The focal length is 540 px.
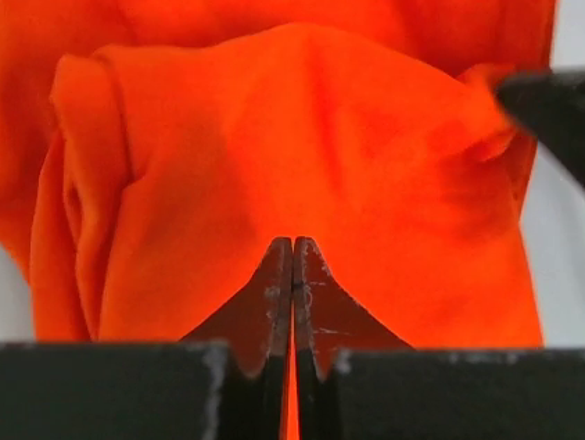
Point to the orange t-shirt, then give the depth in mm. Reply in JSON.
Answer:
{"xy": [294, 125], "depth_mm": 181}

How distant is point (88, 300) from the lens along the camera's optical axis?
161 mm

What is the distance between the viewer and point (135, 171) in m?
0.156

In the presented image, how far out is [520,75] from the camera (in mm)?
196

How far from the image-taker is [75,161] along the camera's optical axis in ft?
0.497

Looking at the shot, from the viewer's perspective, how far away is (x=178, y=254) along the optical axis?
15.9 cm

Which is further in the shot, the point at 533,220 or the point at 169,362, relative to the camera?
the point at 533,220

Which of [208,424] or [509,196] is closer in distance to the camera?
[208,424]

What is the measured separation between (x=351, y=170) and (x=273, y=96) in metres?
0.043

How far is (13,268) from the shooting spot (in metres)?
0.184

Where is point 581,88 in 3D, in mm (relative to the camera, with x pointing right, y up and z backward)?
(95, 43, -175)

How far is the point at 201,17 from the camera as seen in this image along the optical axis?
0.637 ft

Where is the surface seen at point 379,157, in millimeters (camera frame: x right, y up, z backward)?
(32, 24, -202)

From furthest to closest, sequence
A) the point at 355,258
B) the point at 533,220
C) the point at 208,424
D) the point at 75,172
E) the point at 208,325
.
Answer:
the point at 533,220
the point at 355,258
the point at 75,172
the point at 208,325
the point at 208,424

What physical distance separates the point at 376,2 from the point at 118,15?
0.338ft

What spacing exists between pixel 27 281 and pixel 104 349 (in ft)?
0.533

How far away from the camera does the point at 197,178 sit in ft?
0.527

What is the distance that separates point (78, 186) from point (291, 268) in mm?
72
